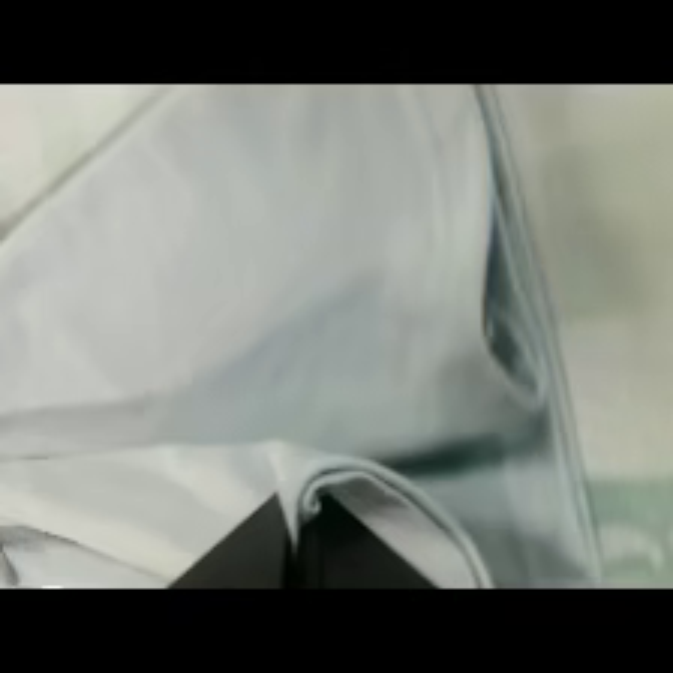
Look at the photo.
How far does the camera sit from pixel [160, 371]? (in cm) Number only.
31.9
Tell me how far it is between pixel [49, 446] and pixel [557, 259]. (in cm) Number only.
27.7
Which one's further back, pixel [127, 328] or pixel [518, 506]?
pixel [127, 328]
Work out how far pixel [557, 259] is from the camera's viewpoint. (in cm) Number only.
18.4
